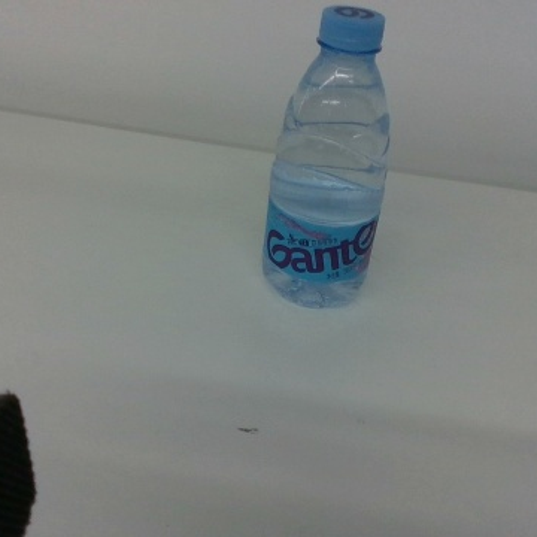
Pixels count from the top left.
The lateral move that lines the hand up with the bottle at <328, 172> is 0.025 m right.
Compared with the fingertips, the blue cap at <351, 24> sits off to the side by 0.031 m right.
To line up on the blue cap at <351, 24>, the camera view shows the gripper should go up.
